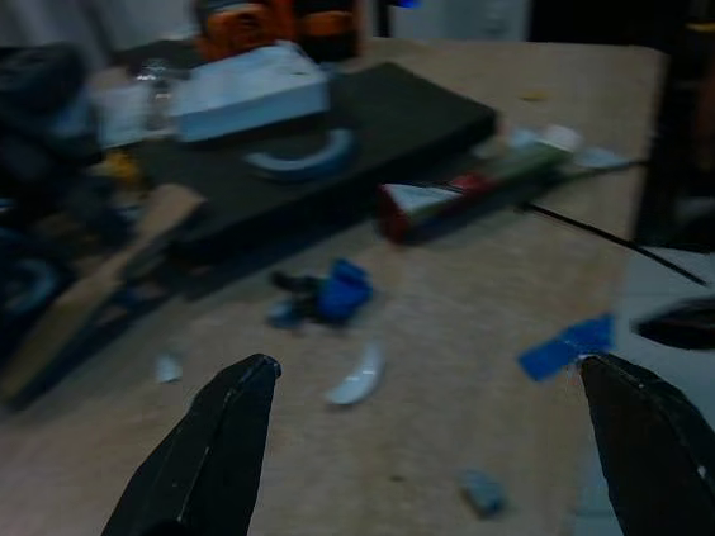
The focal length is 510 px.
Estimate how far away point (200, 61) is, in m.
0.551
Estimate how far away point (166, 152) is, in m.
0.347
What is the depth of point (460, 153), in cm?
36.0
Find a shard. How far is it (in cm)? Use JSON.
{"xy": [355, 376], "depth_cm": 25.0}
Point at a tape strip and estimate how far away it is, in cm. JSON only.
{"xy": [564, 349], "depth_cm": 25.4}
